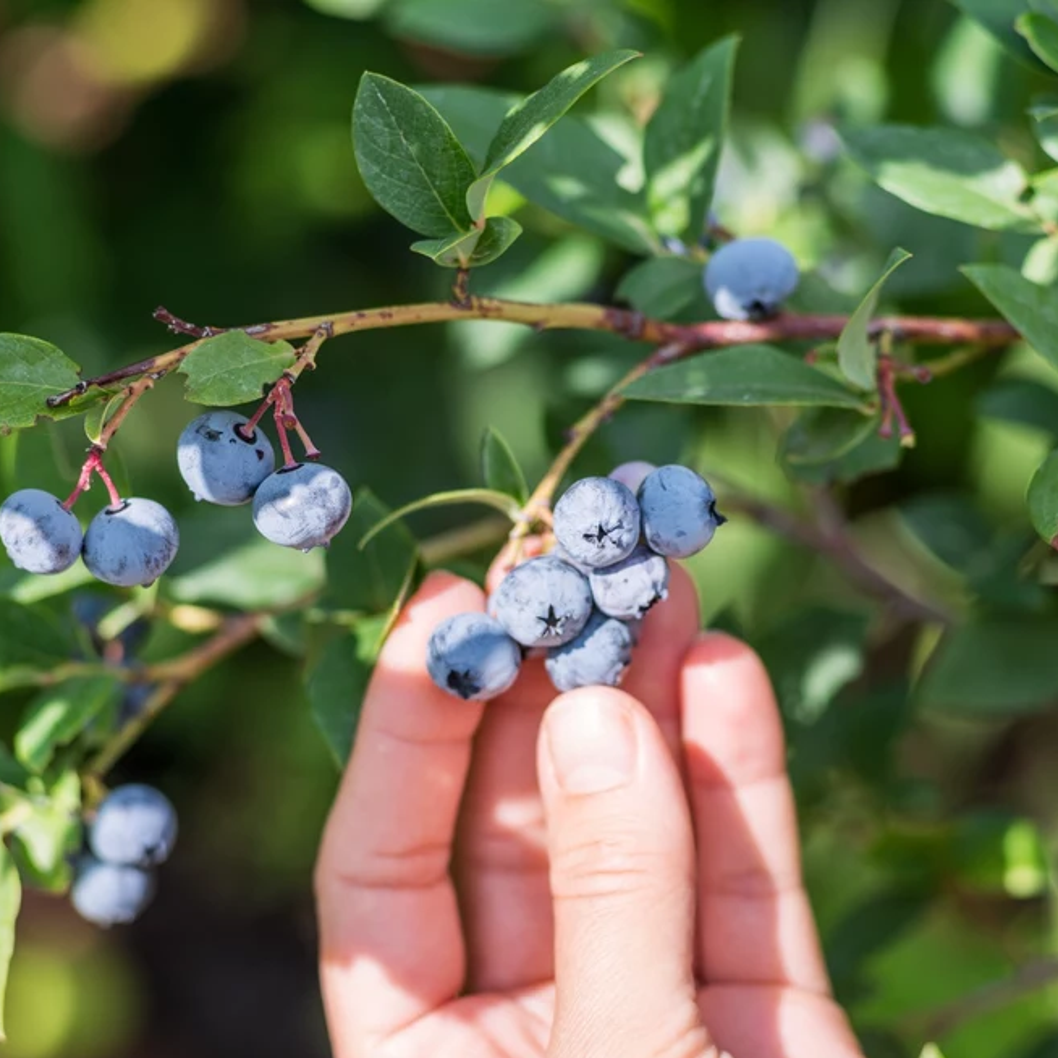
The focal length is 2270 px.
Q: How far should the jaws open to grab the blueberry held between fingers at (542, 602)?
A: 13 millimeters
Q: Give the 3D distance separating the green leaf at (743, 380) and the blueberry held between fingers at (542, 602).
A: 39 millimeters
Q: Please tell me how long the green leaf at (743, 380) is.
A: 31 millimeters
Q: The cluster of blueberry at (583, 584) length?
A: 43 millimeters
